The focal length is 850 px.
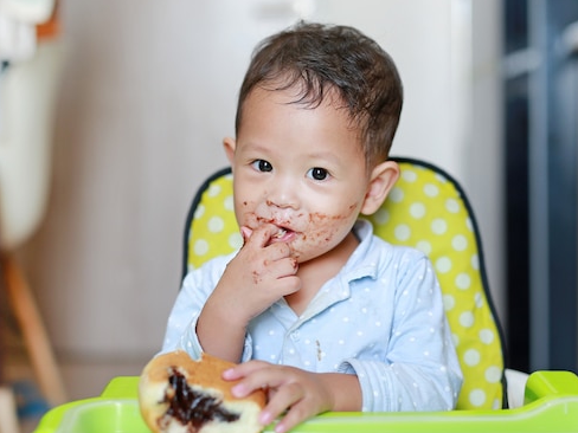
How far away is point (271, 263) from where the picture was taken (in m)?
0.89

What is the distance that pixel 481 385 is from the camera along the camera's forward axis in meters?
1.09

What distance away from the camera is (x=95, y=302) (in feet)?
10.1

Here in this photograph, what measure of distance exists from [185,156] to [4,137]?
99 centimetres

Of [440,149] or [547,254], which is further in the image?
[440,149]

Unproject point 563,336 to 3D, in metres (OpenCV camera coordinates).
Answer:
(0.71, 0.31, 2.19)

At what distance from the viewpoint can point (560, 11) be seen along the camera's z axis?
2147 mm

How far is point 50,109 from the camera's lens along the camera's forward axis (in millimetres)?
2244

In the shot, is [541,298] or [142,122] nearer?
[541,298]

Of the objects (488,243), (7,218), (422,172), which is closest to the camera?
(422,172)

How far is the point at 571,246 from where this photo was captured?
7.22 feet

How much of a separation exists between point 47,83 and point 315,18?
109 cm

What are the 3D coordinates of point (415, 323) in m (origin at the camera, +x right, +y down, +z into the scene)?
(0.14, 0.12, 0.97)

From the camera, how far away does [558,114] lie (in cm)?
218

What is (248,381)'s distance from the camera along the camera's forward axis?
0.71 metres

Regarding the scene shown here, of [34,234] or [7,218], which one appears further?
[34,234]

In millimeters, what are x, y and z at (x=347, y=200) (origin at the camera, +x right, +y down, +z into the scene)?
(66, -18, 954)

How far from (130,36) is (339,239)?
223 cm

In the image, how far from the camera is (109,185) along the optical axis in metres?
3.05

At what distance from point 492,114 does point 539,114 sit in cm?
49

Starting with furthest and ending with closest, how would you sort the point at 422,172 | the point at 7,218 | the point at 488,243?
the point at 488,243
the point at 7,218
the point at 422,172

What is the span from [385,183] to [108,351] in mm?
2229

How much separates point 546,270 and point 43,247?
1763 mm
